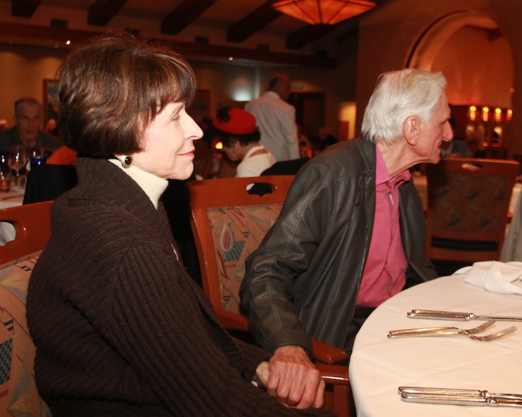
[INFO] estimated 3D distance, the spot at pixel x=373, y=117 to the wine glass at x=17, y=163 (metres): 2.02
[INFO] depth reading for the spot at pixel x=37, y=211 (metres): 2.12
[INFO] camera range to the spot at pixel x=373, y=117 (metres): 2.70
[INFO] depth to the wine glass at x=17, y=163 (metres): 3.99
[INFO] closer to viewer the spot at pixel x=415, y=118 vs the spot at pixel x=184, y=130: spot at pixel x=184, y=130
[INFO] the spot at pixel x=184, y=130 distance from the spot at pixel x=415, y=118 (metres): 0.88
